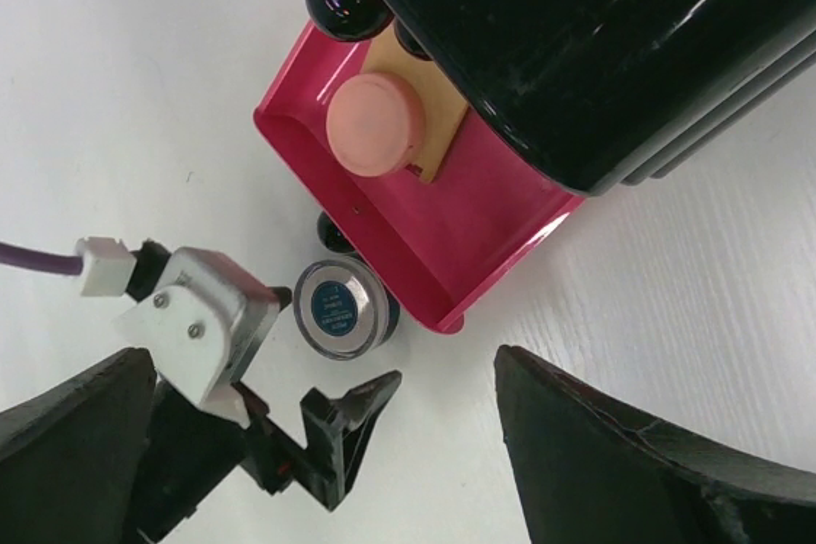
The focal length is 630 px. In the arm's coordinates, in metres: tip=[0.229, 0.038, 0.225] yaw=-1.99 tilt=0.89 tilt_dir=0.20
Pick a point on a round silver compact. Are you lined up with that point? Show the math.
Round silver compact: at (348, 310)
Spot straight below the gripper: (567, 253)
Gap right in the image: about -0.117 m
Gap up in the image: about -0.042 m
Image right, in the arm's axes = (cos(yaw), sin(yaw)) = (cos(-1.99), sin(-1.99)) = (-0.407, -0.913)
Image up, in the arm's axes = (-sin(yaw), cos(yaw)) = (0.913, -0.407)
Move = gap right * image right + gap up * image up = -0.117 * (-0.407, -0.913) + (-0.042) * (0.913, -0.407) = (0.009, 0.124) m
Target = tip + move = (0.229, 0.038) + (0.009, 0.124) = (0.238, 0.162) m
Length of the move = sqrt(0.009^2 + 0.124^2) = 0.124 m
Lined up (within 0.02 m)? 0.124 >= 0.02, so no
